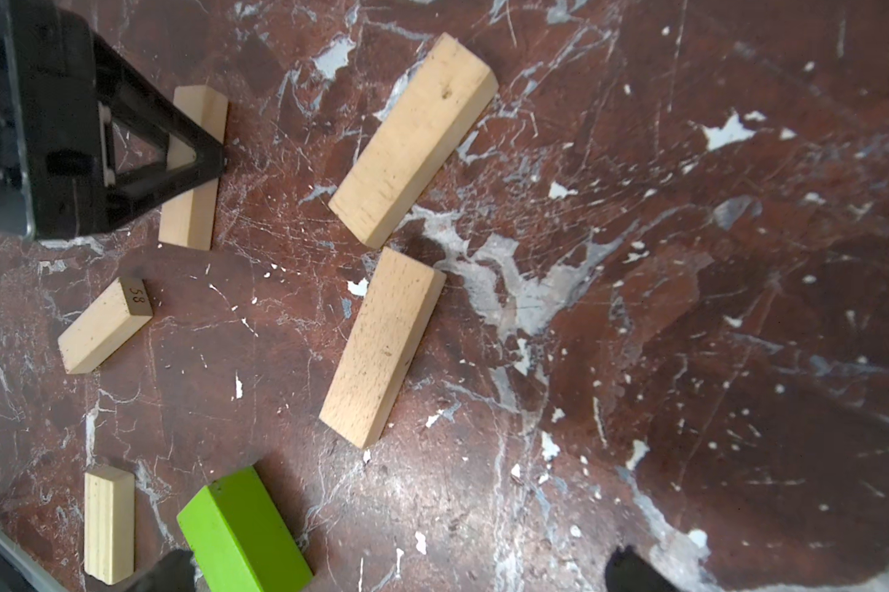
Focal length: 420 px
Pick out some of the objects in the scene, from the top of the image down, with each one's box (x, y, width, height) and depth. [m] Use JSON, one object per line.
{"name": "wooden block", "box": [329, 34, 168, 215], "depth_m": 0.155}
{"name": "wooden block", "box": [320, 248, 125, 200], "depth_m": 0.165}
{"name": "wooden block", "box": [58, 278, 95, 96], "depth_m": 0.240}
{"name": "wooden block", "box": [84, 466, 51, 119], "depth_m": 0.254}

